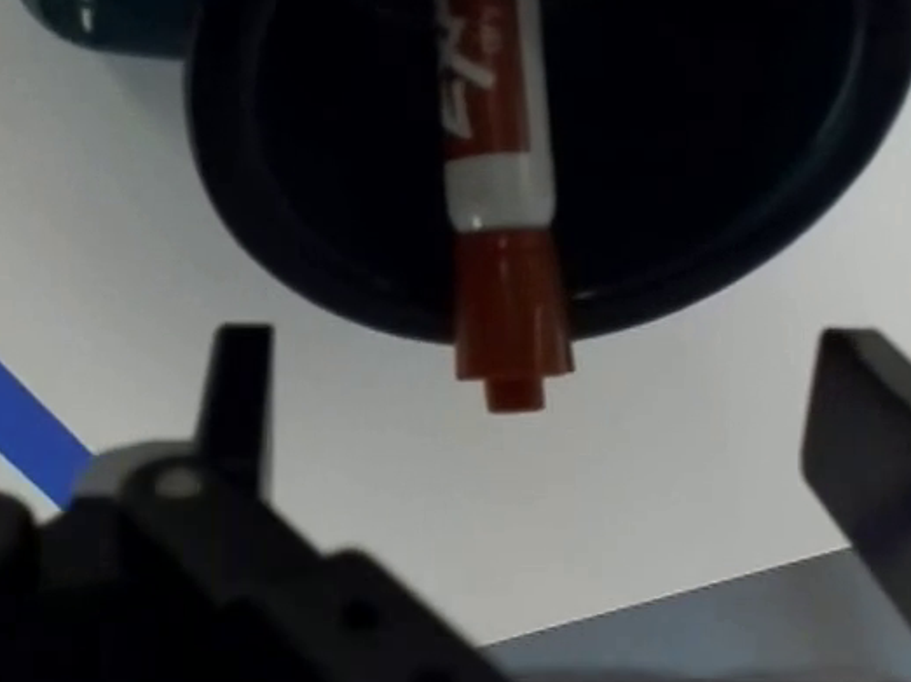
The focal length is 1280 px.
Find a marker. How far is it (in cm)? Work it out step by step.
Position in the image: (515, 347)
Endpoints: (442, 122), (547, 115)
Span in the image = √((547 - 442)² + (122 - 115)²) = 105 px
Real span ≈ 1.6 cm
Depth = focal length × real span / span in the image = 1280 × 1.6 / 105 = 19.5 cm
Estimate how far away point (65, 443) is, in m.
0.377
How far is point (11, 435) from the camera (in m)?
0.372
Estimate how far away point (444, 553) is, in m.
0.417
